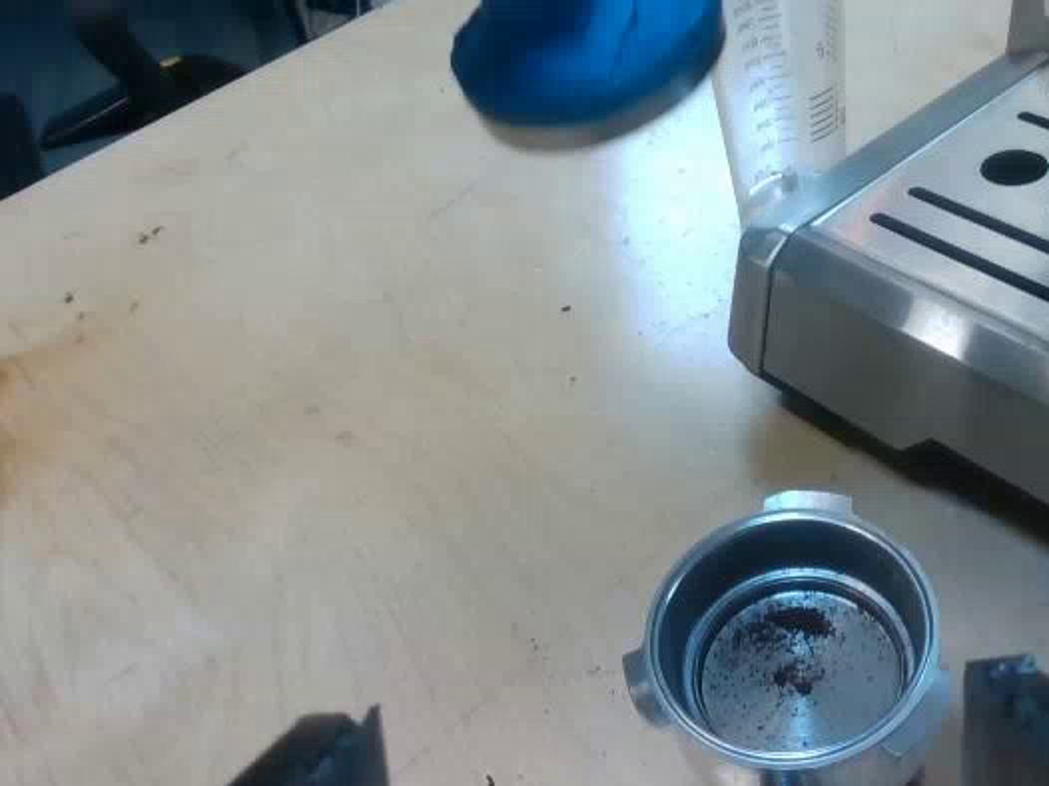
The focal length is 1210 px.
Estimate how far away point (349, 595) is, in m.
0.362
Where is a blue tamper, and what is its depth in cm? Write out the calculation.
Position in the image: (589, 60)
Endpoints: (453, 70), (708, 70)
Size in pixels = 708 − 453 = 255 px
Actual size ≈ 4.6 cm
Distance = focal length × actual size / size in pixels = 1210 × 4.6 / 255 = 21.8 cm
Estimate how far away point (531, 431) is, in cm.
39.7
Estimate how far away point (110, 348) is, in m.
0.476
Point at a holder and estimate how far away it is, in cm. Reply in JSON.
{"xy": [798, 659], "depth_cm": 26.2}
